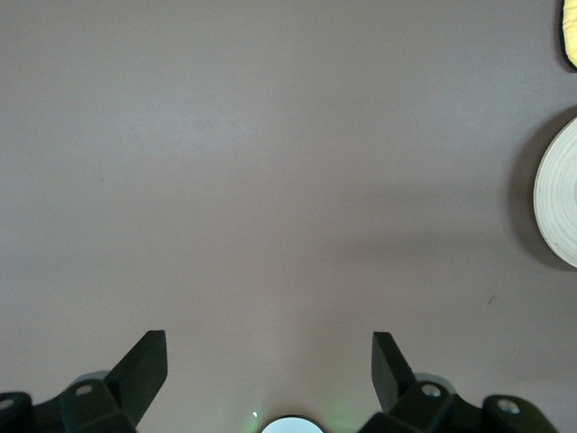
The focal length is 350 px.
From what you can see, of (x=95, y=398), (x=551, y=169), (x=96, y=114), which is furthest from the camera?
(x=96, y=114)

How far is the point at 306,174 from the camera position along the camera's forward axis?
620 mm

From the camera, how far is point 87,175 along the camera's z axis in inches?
24.92

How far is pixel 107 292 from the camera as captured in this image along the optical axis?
676 mm

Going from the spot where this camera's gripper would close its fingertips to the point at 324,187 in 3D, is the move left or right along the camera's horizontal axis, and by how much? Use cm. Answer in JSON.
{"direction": "right", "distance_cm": 6.9}

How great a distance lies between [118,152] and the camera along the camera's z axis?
62.4cm

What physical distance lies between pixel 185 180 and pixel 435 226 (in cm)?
46.0

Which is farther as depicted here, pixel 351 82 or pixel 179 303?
pixel 179 303

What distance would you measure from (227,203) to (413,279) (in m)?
0.372

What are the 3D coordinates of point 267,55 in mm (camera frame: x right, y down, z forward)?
(-40, -277, 585)

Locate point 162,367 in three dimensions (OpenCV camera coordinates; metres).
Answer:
(-0.054, 0.062, 0.146)

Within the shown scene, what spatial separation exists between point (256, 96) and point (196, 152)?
143 millimetres

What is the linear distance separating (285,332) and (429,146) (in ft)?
1.429

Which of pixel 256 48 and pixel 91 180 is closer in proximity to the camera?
pixel 256 48

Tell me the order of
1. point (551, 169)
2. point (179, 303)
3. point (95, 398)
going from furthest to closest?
point (179, 303) → point (551, 169) → point (95, 398)

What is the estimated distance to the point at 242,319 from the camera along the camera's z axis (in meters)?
0.678

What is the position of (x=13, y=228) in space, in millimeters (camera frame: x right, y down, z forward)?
(-528, 16, 657)

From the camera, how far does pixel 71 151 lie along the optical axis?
626mm

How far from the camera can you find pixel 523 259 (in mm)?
641

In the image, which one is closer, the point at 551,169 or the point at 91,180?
the point at 551,169

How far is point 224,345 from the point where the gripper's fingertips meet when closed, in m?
0.570

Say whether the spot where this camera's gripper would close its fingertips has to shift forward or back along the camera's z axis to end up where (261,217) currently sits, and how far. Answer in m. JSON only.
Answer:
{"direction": "forward", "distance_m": 0.473}

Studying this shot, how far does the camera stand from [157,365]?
0.465ft

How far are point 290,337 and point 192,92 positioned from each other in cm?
48.8

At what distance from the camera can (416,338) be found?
2.217ft

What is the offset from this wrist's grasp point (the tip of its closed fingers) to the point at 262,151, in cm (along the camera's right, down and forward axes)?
(-4.0, -18.4, 45.0)

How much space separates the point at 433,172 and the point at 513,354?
1.299 ft
